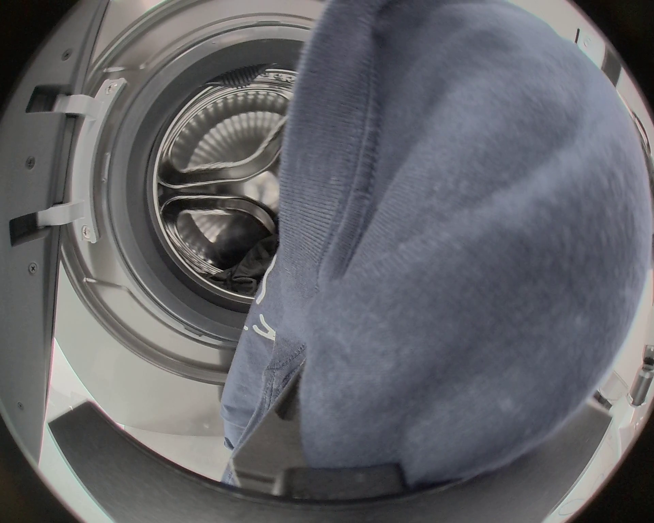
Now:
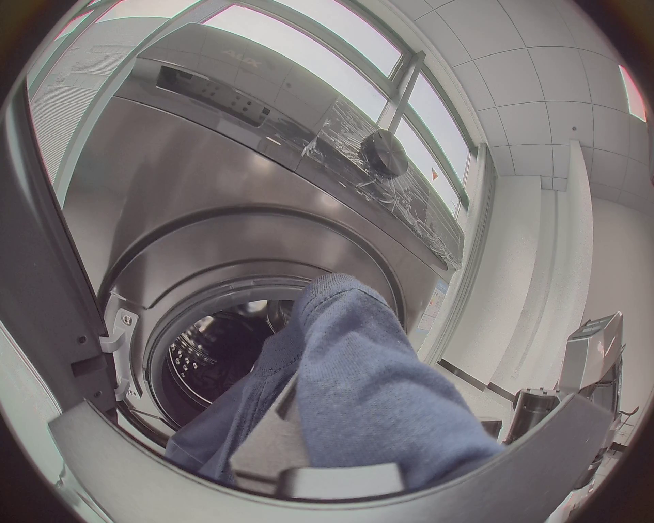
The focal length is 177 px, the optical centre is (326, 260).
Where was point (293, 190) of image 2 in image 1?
out of view
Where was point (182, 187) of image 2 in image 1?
out of view
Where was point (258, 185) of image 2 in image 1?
out of view
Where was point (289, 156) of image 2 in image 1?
out of view
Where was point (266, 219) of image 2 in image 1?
out of view
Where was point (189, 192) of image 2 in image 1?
out of view
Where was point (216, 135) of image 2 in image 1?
out of view
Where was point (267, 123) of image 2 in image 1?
out of view
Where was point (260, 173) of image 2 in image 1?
out of view
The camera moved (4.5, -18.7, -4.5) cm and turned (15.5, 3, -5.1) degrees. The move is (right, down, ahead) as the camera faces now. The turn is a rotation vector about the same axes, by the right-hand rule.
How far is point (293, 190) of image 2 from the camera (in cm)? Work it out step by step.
Same point in image 1: out of view, so can't triangulate
Depth by eye ≈ 15.3 cm
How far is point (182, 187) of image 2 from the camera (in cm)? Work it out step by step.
Same point in image 1: out of view, so can't triangulate
Depth by eye ≈ 11.1 cm
